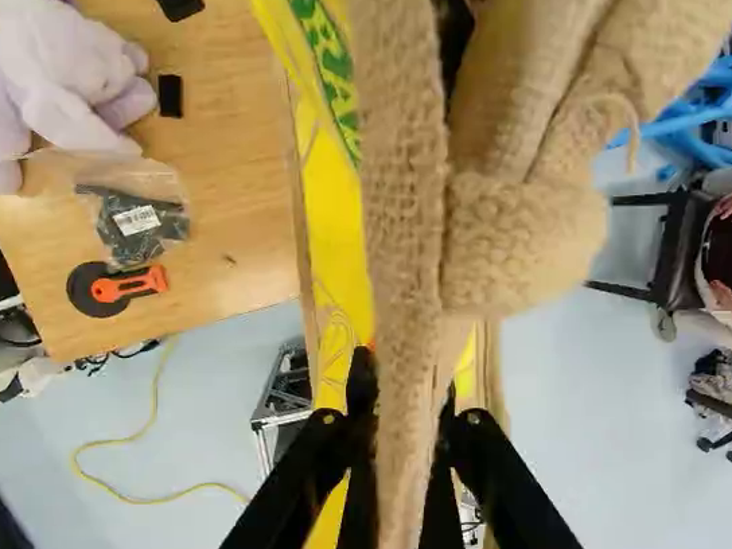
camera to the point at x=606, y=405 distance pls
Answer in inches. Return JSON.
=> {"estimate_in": 60.2}
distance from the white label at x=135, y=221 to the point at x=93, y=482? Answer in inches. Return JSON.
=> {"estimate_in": 54.1}
